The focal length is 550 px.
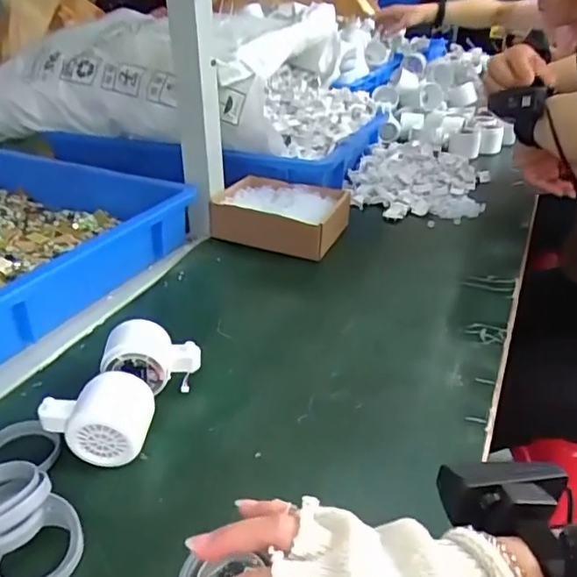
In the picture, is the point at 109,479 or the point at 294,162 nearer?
the point at 109,479

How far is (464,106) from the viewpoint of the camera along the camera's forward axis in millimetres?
1400

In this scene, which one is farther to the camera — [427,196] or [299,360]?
[427,196]

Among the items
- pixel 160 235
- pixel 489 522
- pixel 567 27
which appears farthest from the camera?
pixel 567 27

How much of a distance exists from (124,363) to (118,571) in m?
0.17

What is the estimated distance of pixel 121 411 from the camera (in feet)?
1.39

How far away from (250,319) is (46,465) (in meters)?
0.25

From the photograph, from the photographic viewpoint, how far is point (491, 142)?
117.2 centimetres

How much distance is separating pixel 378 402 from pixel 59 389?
307 mm

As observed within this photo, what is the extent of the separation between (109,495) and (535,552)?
0.29 meters

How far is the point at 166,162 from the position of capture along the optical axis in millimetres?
976

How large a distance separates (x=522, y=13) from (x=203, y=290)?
5.704ft

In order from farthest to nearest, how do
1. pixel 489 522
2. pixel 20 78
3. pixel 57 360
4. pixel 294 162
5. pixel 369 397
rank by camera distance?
pixel 20 78, pixel 294 162, pixel 57 360, pixel 369 397, pixel 489 522

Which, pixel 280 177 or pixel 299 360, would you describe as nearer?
pixel 299 360

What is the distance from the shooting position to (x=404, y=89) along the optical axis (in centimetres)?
132.9

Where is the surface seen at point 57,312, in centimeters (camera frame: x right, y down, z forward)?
(-24.6, 2.6, 58.3)

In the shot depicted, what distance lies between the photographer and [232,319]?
0.60 meters

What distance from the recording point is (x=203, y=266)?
73.0 cm

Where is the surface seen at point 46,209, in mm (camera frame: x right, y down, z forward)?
(-396, -130, 894)

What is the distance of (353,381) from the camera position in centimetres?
51.2

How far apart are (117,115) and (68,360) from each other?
0.53 metres

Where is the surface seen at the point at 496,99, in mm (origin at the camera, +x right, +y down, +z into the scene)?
(265, -241, 698)

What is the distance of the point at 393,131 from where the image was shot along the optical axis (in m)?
1.19
